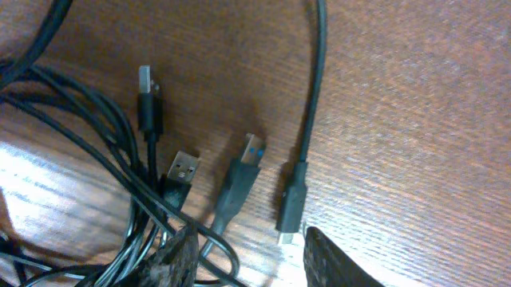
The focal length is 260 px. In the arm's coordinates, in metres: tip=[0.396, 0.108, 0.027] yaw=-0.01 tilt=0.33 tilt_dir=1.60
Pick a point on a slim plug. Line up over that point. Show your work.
Slim plug: pixel (291, 204)
Where the gripper would land: (254, 205)
Error right in the picture ~ 0.018 m
Error up in the picture ~ 0.002 m
Picture right, in the arm's axes = (cos(yaw), sin(yaw)) = (cos(-0.01), sin(-0.01)) = (1.000, -0.010)
Picture up, in the arm's axes = (-sin(yaw), cos(yaw)) = (0.010, 1.000)
Move = error right * picture right + error up * picture up = 0.018 * (1.000, -0.010) + 0.002 * (0.010, 1.000) = (0.018, 0.002) m
Target = tip + move = (0.396, 0.108) + (0.018, 0.002) = (0.414, 0.110) m
Distance to move = sqrt(0.018**2 + 0.002**2) = 0.018 m
Lined up before moving (within 0.02 m)? 0.018 < 0.02, so yes
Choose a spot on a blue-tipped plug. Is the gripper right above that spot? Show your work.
Blue-tipped plug: pixel (243, 171)
Where the gripper would land: (254, 205)
Error right in the picture ~ -0.005 m
Error up in the picture ~ 0.019 m
Picture right, in the arm's axes = (cos(yaw), sin(yaw)) = (cos(-0.01), sin(-0.01)) = (1.000, -0.010)
Picture up, in the arm's axes = (-sin(yaw), cos(yaw)) = (0.010, 1.000)
Move = error right * picture right + error up * picture up = -0.005 * (1.000, -0.010) + 0.019 * (0.010, 1.000) = (-0.005, 0.019) m
Target = tip + move = (0.396, 0.108) + (-0.005, 0.019) = (0.391, 0.127) m
Distance to move = sqrt((-0.005)**2 + 0.019**2) = 0.01965 m
Lined up (within 0.02 m)? 0.01965 < 0.02, so yes
